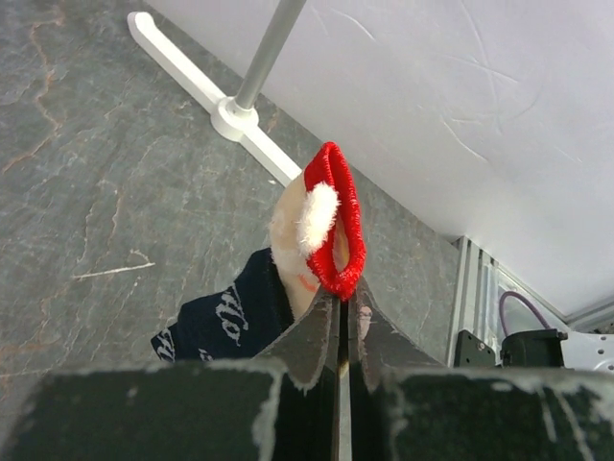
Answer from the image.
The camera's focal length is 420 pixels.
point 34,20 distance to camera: 50.8 cm.
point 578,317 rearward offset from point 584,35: 27.4 cm.
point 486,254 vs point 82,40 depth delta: 21.9 cm.
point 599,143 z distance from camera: 55.5 cm.
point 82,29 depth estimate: 53.8 cm.
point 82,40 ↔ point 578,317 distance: 92.6 cm.
